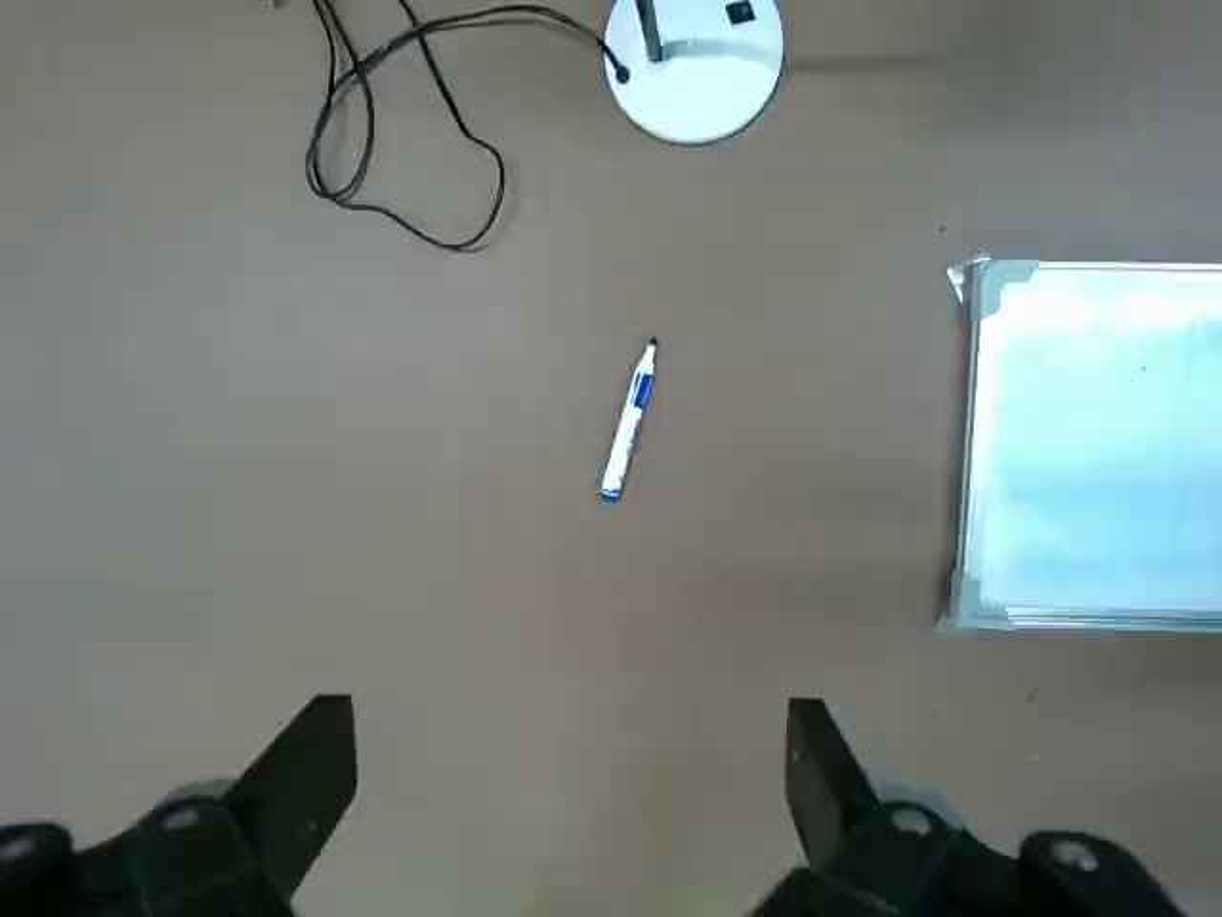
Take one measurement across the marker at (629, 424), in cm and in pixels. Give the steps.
True span ≈ 13.7 cm
Endpoints: (607, 501), (654, 339)
Span in the image = sqrt((654 - 607)^2 + (501 - 339)^2) = 169 px
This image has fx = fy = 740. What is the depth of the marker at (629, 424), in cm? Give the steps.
Distance = focal length * true span / span in the image = 740 * 13.7 / 169 = 60.0 cm
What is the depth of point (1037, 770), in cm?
62.6
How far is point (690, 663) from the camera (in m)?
0.63
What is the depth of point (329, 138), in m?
0.60
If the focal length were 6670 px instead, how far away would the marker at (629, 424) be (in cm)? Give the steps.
Distance = focal length * true span / span in the image = 6670 * 13.7 / 169 = 540.7 cm
